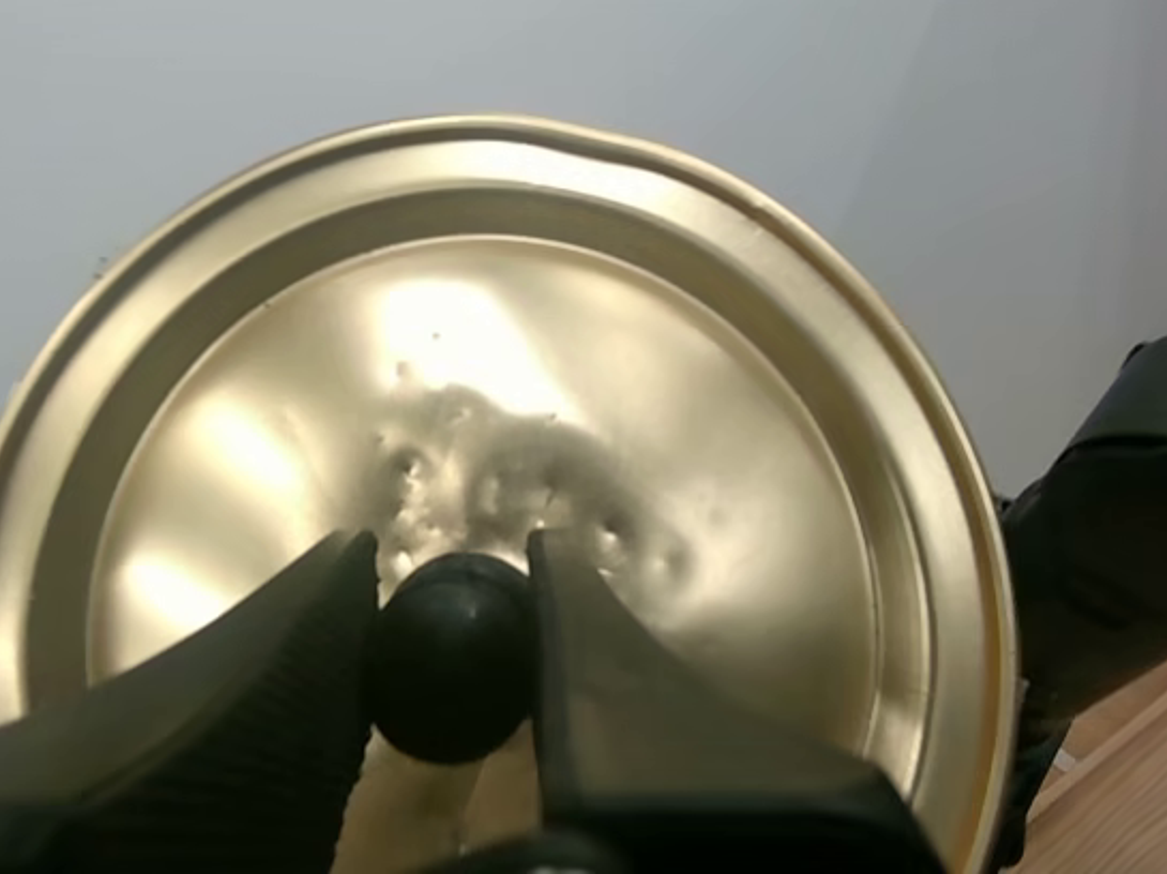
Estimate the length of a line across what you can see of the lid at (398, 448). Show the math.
Real size ≈ 16.0 cm
Edge pixels: (15, 398), (993, 527)
Apparent size = √((993 - 15)² + (527 - 398)²) = 986 px
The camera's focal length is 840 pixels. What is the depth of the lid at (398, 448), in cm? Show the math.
Depth = focal length × real size / apparent size = 840 × 16.0 / 986 = 13.6 cm
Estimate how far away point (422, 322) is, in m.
0.148
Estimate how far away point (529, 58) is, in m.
0.455
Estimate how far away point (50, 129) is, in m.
0.391
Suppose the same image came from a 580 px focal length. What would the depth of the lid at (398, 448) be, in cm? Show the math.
Depth = focal length × real size / apparent size = 580 × 16.0 / 986 = 9.4 cm
